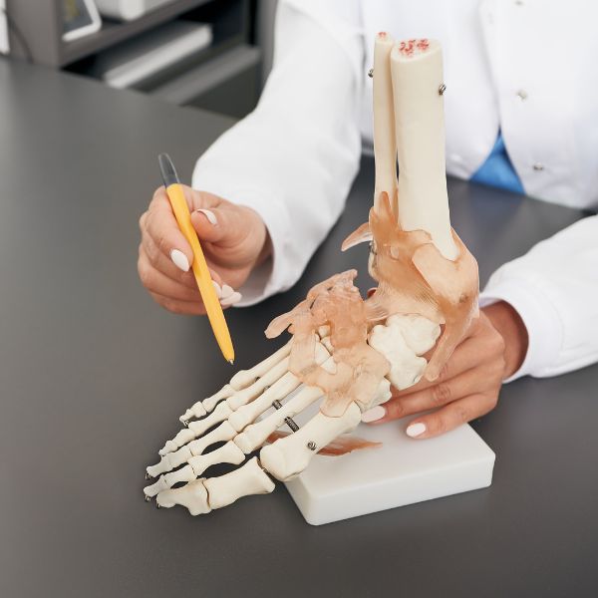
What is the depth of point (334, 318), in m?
0.64
